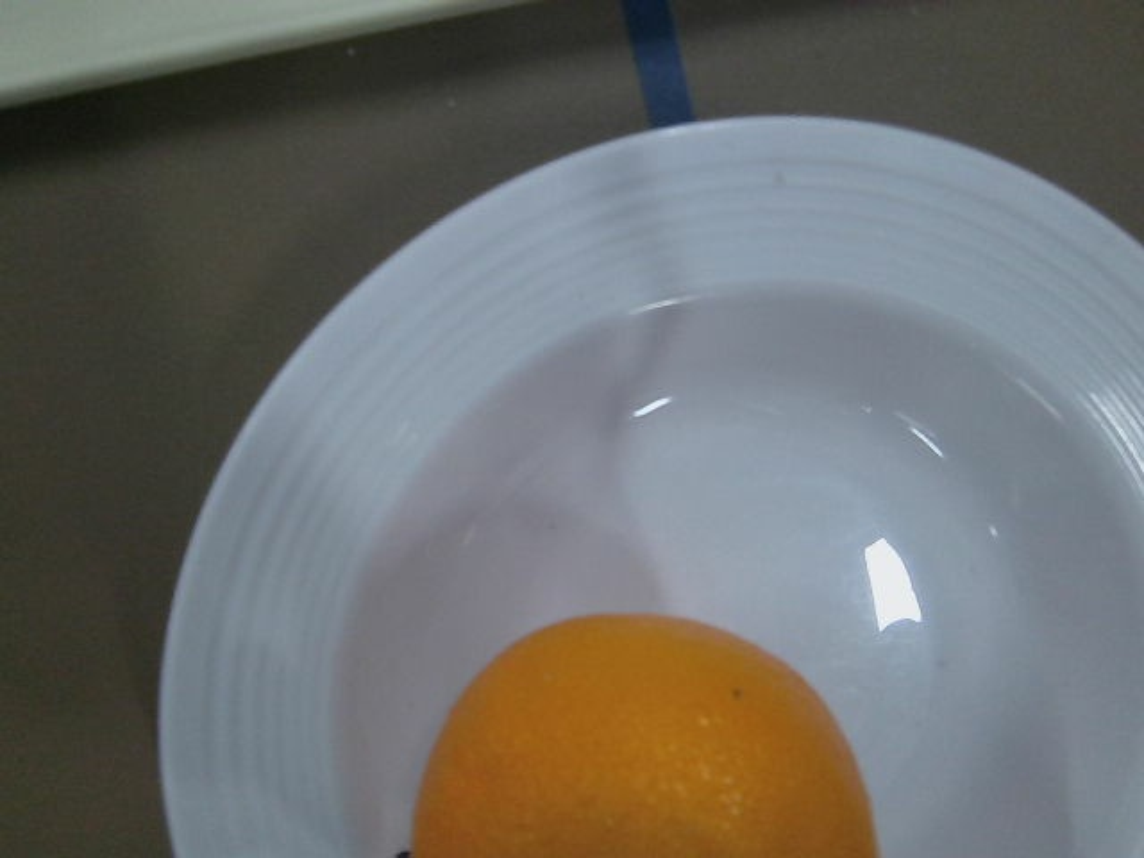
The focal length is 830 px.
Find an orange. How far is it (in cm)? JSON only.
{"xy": [617, 733], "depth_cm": 12.9}
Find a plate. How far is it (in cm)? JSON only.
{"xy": [792, 383], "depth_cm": 17.1}
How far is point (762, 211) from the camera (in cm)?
14.5
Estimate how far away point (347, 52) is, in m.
0.168
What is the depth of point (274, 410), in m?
0.140
